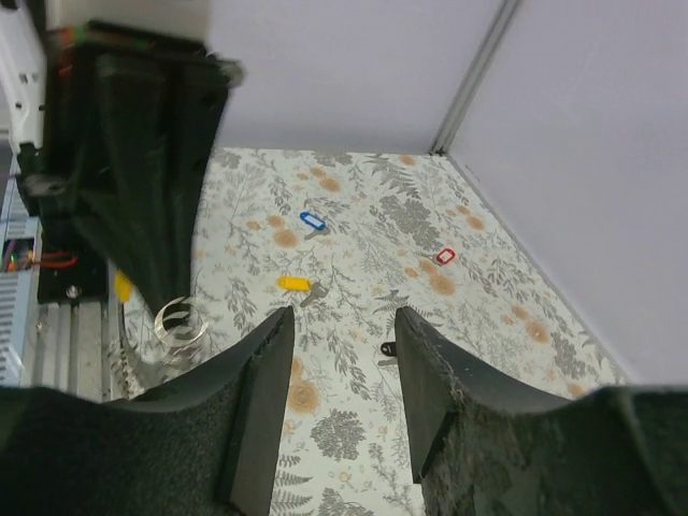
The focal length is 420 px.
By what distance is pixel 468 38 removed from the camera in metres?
0.865

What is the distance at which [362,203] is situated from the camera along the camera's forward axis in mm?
782

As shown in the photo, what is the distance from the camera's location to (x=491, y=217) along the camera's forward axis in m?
0.883

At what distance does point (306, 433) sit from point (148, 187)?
1.171 ft

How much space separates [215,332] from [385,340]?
0.737ft

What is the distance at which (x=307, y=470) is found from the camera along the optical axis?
1.431ft

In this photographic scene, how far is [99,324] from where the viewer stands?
478 mm

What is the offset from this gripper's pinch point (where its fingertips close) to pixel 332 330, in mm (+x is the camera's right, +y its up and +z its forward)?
(-20, -72, 417)

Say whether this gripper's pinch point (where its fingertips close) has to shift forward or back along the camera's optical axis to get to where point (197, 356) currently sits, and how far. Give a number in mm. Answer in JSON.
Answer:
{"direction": "forward", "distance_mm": 57}

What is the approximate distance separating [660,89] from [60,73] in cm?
75.4

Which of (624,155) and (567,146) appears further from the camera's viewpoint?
(567,146)

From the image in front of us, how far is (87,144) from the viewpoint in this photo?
0.185 meters

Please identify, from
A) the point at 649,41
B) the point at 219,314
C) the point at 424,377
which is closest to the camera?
the point at 424,377

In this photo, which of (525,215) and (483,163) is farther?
(483,163)

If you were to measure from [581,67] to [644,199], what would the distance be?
0.846 ft

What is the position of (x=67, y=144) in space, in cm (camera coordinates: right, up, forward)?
(-13.5, 5.7, 20.0)

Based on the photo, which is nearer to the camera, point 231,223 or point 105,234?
point 105,234

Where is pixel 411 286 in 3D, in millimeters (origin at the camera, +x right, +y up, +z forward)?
(100, -37, 669)

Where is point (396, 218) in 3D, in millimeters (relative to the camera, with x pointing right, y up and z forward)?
(89, 82, 781)

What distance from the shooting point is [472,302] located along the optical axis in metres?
0.685

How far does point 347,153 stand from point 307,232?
281 millimetres

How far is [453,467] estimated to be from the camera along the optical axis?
2.85 inches

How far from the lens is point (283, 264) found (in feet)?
2.037

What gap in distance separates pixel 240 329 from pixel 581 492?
51.6 cm

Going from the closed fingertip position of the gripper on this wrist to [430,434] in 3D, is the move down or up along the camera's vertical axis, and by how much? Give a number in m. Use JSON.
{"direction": "down", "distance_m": 0.017}

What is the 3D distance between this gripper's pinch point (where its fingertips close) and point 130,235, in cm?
12.9

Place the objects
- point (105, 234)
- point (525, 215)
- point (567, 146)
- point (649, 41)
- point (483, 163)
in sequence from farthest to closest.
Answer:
point (483, 163) > point (525, 215) > point (567, 146) > point (649, 41) > point (105, 234)
